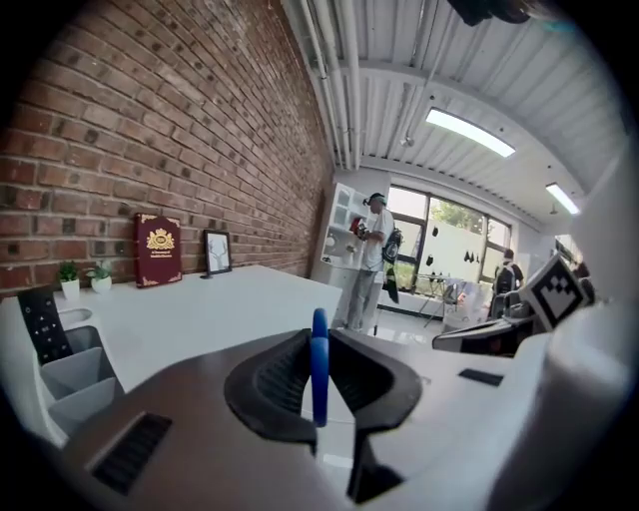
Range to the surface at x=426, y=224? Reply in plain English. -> 282 centimeters, roughly.
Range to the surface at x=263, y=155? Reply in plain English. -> 83 centimeters, roughly.
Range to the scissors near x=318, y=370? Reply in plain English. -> 7 centimeters, roughly.
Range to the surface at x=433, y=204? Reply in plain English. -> 281 centimeters, roughly.
